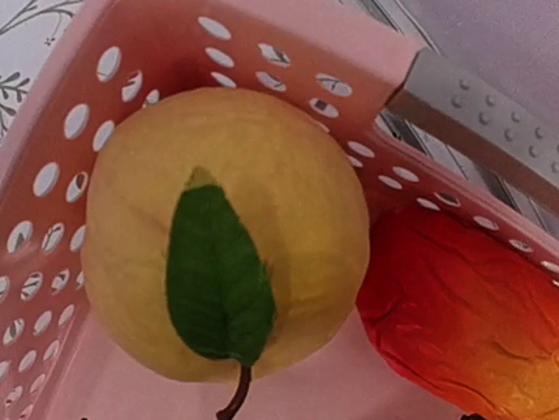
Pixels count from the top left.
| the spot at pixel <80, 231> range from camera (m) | 0.118 |
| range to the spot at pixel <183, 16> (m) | 0.091 |
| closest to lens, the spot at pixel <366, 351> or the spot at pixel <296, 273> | spot at pixel <296, 273> |
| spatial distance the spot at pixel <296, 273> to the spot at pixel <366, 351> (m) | 0.087 |
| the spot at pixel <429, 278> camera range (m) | 0.117 |
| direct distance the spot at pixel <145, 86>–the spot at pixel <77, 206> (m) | 0.037 |
